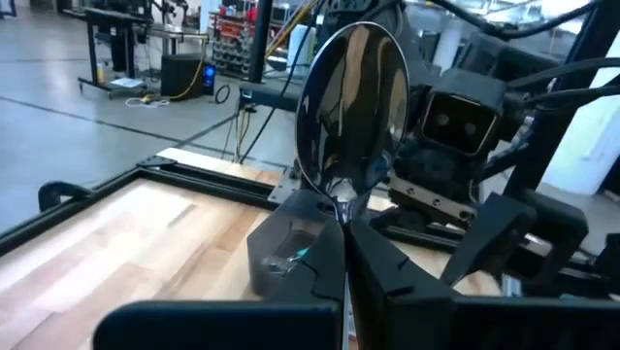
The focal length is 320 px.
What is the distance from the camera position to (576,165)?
361.5 centimetres

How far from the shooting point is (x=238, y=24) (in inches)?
200.23

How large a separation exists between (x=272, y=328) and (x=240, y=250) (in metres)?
0.499

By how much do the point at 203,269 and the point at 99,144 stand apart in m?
2.925

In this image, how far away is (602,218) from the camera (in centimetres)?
315.8

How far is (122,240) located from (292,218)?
0.894 feet

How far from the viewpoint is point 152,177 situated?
662 mm

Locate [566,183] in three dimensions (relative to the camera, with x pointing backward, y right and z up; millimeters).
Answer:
(-3710, 3075, -99)

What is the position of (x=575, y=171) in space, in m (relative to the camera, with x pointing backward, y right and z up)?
(-3.635, 3.128, 0.040)

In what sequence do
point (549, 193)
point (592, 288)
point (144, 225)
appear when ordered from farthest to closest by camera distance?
point (549, 193), point (592, 288), point (144, 225)

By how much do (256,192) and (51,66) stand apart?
558.3 centimetres

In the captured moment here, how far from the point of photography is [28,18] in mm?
5818

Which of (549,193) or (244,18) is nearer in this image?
(549,193)

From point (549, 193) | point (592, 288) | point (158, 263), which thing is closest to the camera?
point (158, 263)

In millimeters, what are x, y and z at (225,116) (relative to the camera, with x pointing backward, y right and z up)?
(-4192, -1123, 780)

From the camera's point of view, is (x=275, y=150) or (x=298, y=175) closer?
(x=298, y=175)

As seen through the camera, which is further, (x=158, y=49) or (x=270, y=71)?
(x=158, y=49)

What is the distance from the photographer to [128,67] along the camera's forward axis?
417.1 cm

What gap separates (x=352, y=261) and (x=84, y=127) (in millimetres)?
3730

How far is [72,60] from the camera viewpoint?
4.951 meters

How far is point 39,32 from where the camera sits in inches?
213.13

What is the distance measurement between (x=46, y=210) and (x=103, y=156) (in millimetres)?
2510

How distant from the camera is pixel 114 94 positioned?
4098 millimetres
